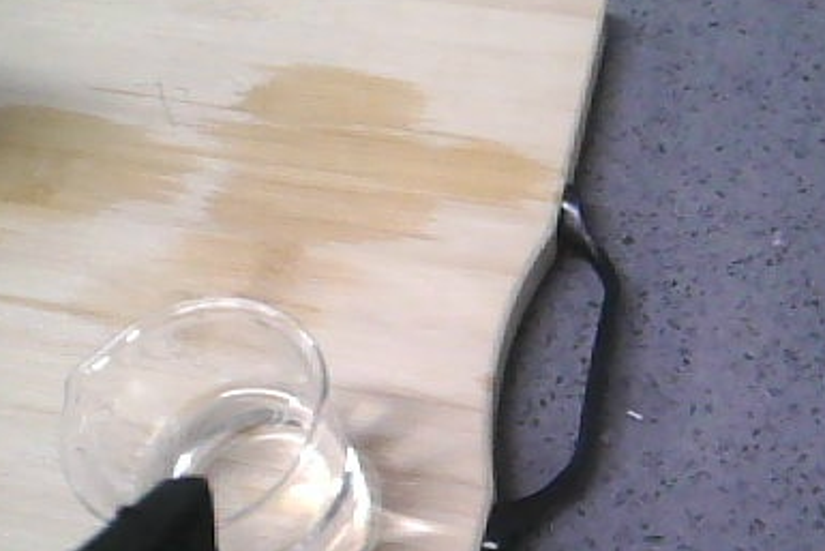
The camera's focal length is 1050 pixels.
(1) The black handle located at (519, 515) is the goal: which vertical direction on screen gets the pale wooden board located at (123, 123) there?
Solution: Down
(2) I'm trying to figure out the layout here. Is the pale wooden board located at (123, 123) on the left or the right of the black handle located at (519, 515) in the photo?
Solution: Left
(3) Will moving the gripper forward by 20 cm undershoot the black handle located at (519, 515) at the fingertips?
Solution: No
